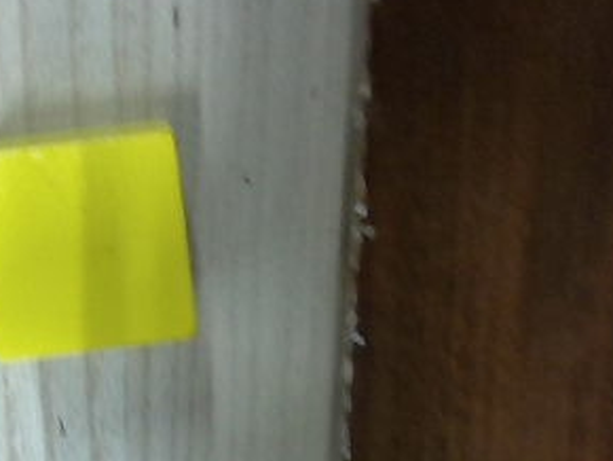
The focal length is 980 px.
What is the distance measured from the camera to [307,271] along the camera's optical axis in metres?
0.284

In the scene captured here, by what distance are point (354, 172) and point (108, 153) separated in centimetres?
6.0

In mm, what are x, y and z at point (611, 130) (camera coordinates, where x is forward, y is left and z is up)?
(202, -60, 20)

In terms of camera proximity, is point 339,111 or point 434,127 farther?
point 339,111

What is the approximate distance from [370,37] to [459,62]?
18mm

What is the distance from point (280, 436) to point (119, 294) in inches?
3.49

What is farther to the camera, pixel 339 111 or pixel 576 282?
pixel 339 111

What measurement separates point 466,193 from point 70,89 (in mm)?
119

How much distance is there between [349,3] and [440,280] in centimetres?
10.3

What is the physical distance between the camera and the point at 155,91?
26.8cm

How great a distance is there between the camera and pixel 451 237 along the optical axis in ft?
0.654

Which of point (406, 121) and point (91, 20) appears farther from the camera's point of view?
point (91, 20)

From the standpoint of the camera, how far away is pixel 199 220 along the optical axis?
27.6 centimetres

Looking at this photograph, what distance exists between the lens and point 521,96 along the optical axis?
0.197 meters

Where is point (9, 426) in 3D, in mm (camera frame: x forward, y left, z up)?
(277, 87, -57)

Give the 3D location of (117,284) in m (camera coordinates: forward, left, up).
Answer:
(0.226, 0.044, -0.013)

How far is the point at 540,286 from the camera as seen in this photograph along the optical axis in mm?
205

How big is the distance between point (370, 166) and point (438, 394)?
0.050 m

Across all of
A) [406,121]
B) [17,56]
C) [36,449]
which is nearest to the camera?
[406,121]

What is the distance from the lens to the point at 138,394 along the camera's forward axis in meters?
0.283

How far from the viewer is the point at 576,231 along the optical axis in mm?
205

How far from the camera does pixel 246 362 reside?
0.940 feet

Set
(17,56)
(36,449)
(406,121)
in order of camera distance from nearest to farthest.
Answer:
(406,121) → (17,56) → (36,449)
